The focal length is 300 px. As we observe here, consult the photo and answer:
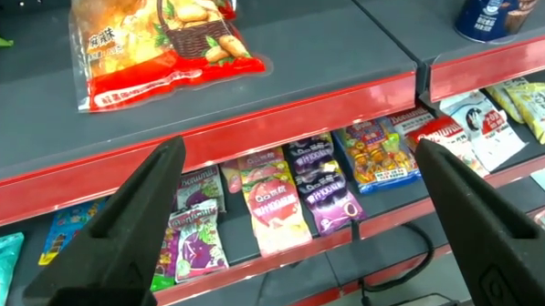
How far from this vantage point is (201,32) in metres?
0.293

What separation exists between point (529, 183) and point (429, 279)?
526mm

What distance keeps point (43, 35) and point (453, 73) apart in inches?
19.69

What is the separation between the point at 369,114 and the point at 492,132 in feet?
2.020

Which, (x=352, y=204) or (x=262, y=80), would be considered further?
(x=352, y=204)

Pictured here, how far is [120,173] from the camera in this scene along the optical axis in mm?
284

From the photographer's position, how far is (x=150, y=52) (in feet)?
0.954

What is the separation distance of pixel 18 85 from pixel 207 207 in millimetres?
392

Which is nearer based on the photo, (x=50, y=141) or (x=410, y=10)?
(x=50, y=141)

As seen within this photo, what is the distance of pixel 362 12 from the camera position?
0.392 metres

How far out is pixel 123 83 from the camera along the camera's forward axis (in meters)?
0.301

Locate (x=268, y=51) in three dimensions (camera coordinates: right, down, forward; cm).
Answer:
(-0.4, -11.5, 34.8)

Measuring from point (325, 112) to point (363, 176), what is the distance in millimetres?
414

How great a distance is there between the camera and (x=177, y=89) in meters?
0.314

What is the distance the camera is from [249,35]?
0.370 meters

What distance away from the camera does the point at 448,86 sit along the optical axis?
13.09 inches

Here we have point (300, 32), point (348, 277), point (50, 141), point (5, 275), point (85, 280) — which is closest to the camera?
point (85, 280)

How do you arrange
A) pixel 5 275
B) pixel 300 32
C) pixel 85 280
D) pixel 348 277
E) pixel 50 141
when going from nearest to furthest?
1. pixel 85 280
2. pixel 50 141
3. pixel 300 32
4. pixel 5 275
5. pixel 348 277

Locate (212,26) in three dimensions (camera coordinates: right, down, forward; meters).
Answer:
(-0.057, -0.120, 0.294)

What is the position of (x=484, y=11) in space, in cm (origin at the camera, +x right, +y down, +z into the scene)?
(22.5, -15.0, 32.0)

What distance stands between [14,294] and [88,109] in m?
0.541

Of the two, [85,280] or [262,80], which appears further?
[262,80]

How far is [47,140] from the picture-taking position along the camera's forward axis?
0.935 feet
